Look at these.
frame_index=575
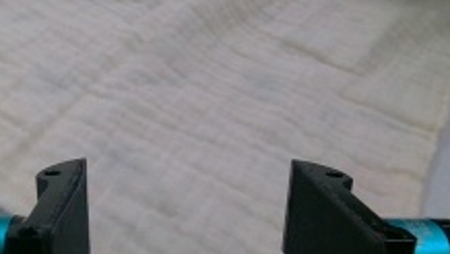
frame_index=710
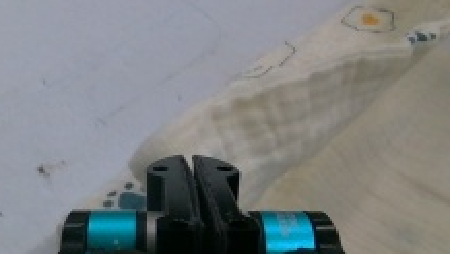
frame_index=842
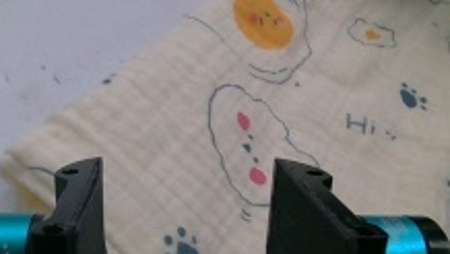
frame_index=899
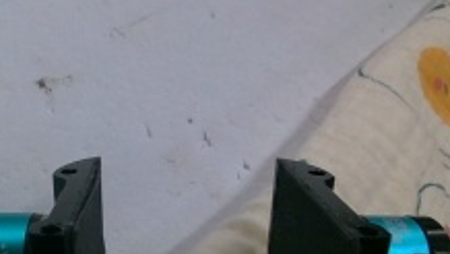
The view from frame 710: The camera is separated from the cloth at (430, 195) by 247 mm.
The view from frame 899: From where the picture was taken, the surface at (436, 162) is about 184 mm away.
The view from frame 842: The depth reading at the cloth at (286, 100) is 223 mm.
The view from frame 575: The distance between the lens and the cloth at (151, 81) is 200 mm.
